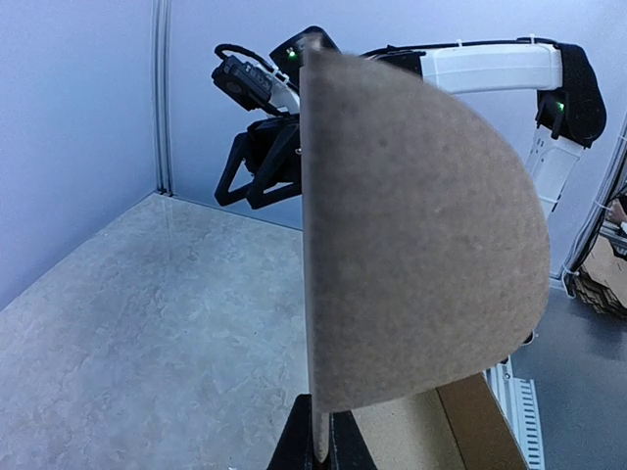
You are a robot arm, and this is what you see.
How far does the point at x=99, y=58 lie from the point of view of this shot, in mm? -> Its depth is about 518 millimetres.
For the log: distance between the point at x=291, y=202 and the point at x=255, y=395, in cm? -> Roughly 46.9 centimetres in a straight line.
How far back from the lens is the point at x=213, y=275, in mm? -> Somewhere near 576 millimetres.
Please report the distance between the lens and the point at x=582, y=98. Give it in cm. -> The camera is 29.8 centimetres from the point at x=582, y=98.
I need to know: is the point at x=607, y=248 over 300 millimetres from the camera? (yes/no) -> Yes
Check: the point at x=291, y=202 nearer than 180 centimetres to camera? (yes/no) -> Yes
